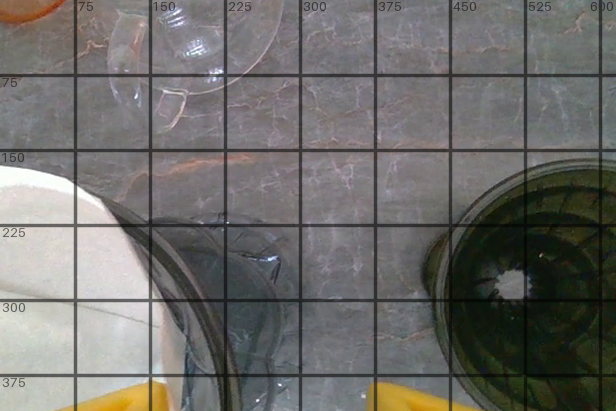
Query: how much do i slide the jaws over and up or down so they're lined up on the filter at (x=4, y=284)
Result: Before approaching the filter at (x=4, y=284), the arm must first move 3.0 inches to the left and 0.0 inches up.
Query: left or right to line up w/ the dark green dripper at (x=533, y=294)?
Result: The side of the gripper that the dark green dripper at (x=533, y=294) is on is the right.
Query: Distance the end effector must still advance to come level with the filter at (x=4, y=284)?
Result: Counting only the direction the gripper points, the filter at (x=4, y=284) is ahead of the jaw tips by 1.7 inches.
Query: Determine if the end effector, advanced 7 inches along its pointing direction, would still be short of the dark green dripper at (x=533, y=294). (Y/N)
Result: N
